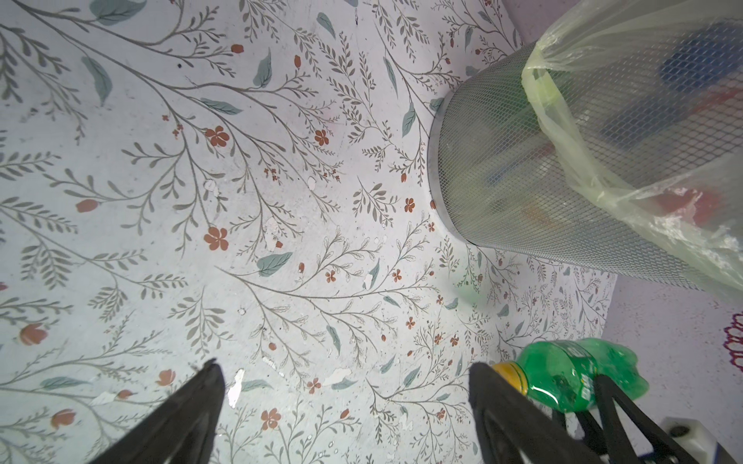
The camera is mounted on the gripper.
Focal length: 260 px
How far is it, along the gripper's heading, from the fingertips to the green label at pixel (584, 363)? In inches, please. Approximately 4.4 in
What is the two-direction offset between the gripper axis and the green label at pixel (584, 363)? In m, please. Right 0.230 m; down 0.139 m
